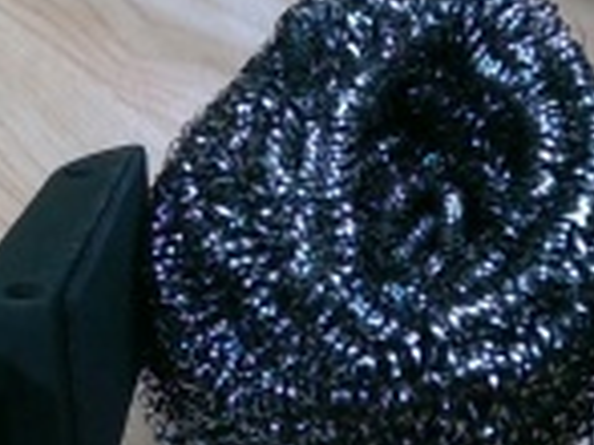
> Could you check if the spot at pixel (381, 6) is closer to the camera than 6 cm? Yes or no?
no
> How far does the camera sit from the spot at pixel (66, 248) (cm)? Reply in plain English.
Relative to the camera, the spot at pixel (66, 248) sits at a depth of 7.8 cm.
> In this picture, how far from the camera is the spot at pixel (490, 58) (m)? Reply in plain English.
Relative to the camera, the spot at pixel (490, 58) sits at a depth of 0.086 m.
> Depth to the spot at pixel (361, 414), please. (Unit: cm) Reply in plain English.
The camera sees the spot at pixel (361, 414) at a depth of 7.3 cm.
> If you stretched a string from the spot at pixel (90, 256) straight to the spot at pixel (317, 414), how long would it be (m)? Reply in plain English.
The spot at pixel (90, 256) and the spot at pixel (317, 414) sit about 0.024 m from each other.
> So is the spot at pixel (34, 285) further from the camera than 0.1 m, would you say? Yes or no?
no
